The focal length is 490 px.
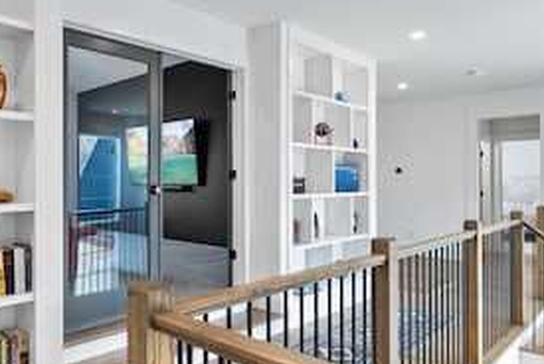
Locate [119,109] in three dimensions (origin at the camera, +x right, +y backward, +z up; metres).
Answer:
(-1.11, -3.30, 0.51)

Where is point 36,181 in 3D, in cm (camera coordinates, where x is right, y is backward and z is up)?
(-122, -229, 1)

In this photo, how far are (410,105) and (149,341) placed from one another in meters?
8.12

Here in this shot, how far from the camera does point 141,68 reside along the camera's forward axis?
11.1ft

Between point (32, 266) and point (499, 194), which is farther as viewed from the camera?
point (499, 194)

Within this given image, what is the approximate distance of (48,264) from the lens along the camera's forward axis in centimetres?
234

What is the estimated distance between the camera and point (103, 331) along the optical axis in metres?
3.13

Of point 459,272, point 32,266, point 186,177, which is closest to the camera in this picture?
point 32,266

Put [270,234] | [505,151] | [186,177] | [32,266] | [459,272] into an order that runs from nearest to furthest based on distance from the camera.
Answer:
[32,266], [459,272], [270,234], [186,177], [505,151]

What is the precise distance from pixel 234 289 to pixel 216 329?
0.30m

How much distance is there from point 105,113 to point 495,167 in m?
7.11

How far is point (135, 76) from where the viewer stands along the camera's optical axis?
3.39m

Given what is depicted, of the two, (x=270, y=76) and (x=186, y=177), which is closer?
(x=270, y=76)

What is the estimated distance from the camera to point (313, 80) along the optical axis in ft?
16.4

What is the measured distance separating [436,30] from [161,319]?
428 cm

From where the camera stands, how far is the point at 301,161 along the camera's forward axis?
495cm

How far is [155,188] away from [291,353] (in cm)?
264

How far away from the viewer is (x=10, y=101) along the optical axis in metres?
2.37

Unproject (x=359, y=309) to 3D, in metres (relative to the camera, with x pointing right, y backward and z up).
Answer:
(0.75, -4.96, -1.23)

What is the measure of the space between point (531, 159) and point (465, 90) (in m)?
1.63

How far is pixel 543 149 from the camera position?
7600 mm

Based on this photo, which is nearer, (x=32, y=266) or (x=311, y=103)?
(x=32, y=266)

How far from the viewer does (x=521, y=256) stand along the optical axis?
4.31 metres
